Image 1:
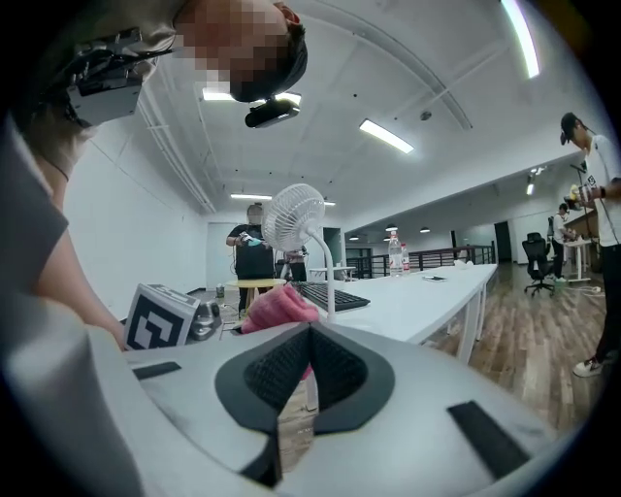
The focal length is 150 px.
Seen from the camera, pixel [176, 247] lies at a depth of 9.0 feet.
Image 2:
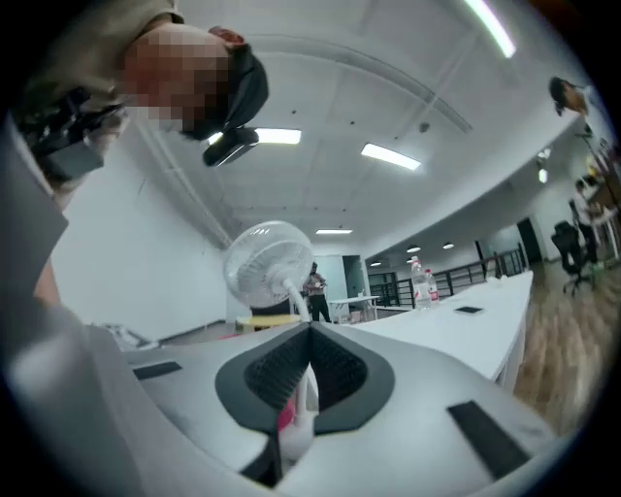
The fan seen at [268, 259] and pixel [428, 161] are 14.0 feet apart.
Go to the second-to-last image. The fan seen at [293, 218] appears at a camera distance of 0.8 feet.
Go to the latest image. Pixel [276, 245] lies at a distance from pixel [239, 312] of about 16.5 feet.
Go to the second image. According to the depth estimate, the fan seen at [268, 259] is 0.6 feet from the camera.
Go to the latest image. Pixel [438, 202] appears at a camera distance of 8.4 feet.
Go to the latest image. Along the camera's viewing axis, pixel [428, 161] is 8.5 feet out.
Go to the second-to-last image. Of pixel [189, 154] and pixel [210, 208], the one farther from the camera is pixel [210, 208].
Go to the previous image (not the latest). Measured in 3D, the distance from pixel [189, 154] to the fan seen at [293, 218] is 13.4 feet.
